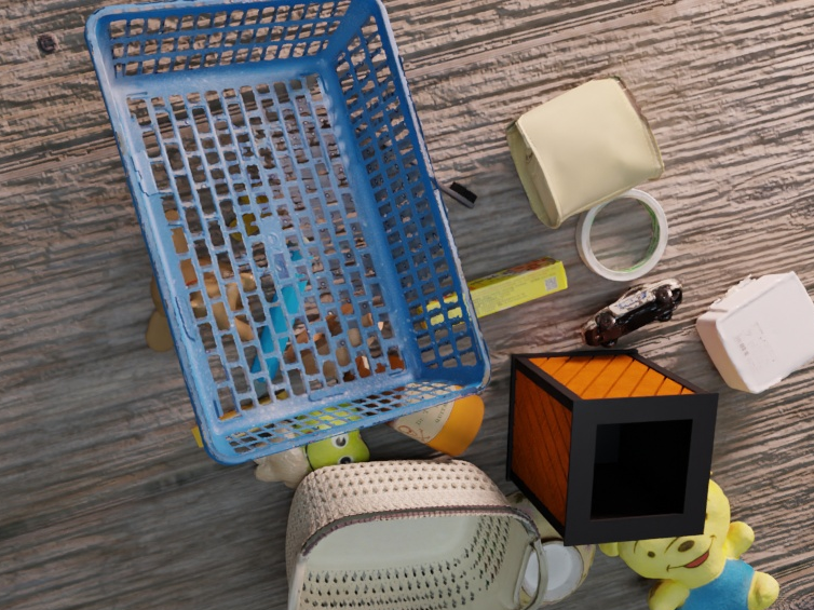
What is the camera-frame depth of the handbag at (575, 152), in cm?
94.5
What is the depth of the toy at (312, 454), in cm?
98.3
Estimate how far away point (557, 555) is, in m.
1.03
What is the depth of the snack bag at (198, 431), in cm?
97.4
